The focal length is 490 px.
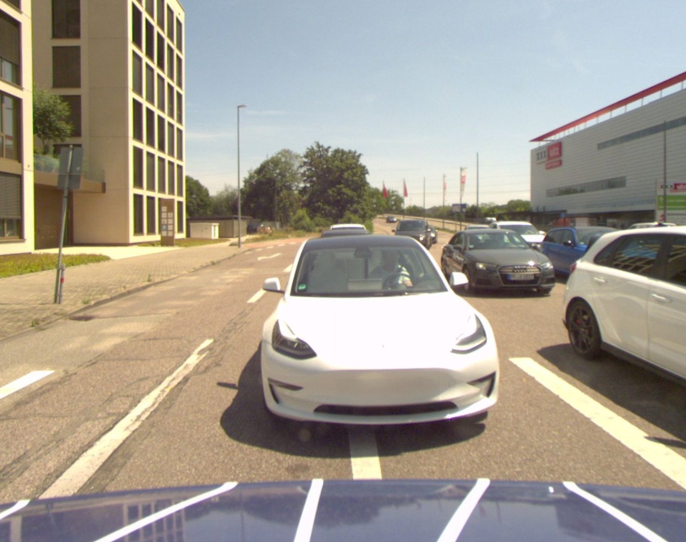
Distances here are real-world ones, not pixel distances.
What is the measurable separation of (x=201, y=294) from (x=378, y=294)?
834cm

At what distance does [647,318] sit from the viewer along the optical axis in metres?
4.39

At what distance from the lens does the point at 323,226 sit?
6792 cm

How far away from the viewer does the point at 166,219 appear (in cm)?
3532

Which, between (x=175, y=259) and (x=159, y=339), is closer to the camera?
(x=159, y=339)

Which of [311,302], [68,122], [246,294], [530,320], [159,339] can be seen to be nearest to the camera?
[311,302]

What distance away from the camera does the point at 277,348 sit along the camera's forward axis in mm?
3792

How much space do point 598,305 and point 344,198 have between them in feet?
233

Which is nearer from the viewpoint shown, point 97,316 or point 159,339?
point 159,339

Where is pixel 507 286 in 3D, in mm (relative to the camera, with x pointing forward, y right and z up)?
(9856, 3171, -270)

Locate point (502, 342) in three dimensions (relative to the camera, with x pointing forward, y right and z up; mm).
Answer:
(6974, 2162, -960)

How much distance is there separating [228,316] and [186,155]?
139 ft

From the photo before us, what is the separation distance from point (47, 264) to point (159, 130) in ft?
82.7

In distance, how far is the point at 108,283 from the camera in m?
14.9

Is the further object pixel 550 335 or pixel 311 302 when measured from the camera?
pixel 550 335

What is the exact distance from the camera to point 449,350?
3.71 m

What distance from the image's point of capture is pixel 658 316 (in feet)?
14.0

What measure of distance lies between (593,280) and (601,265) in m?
0.18

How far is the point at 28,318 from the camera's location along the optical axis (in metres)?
9.52

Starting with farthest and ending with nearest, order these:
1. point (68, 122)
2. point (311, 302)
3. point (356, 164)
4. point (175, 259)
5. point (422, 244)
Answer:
point (356, 164) → point (68, 122) → point (422, 244) → point (175, 259) → point (311, 302)

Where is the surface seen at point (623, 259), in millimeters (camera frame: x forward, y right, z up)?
(5139, 2815, 137)

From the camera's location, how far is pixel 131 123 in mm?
33664

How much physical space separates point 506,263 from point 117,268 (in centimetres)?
1555
